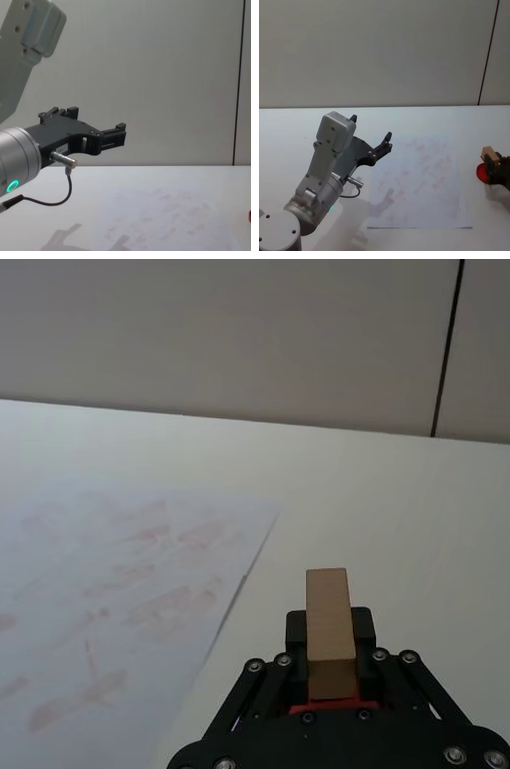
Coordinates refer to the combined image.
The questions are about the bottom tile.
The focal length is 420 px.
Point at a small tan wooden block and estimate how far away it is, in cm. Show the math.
Position in the image: (330, 626)
Endpoints: (328, 568), (333, 698)
Apparent size = sqrt((333 - 328)**2 + (698 - 568)**2) = 130 px
Physical size ~ 5.1 cm
Distance from the camera = focal length * physical size / apparent size = 420 * 5.1 / 130 = 16.5 cm
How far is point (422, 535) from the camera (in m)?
0.30
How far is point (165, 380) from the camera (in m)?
0.43
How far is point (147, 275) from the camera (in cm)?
37.3
